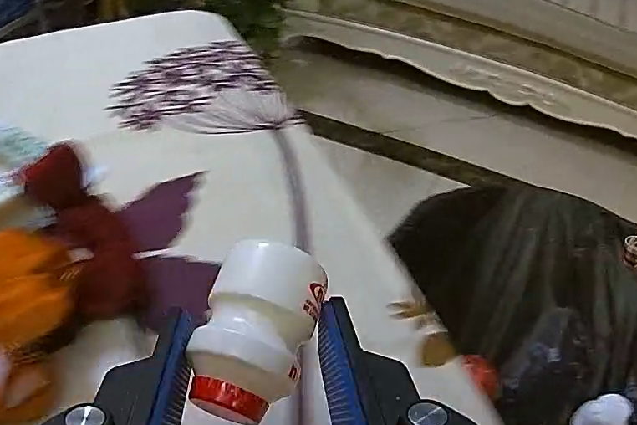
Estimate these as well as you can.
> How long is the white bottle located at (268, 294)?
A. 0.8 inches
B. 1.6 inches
B
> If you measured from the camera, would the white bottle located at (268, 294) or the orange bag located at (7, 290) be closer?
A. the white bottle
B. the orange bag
A
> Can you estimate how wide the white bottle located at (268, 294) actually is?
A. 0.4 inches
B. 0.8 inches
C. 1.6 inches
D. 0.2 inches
B
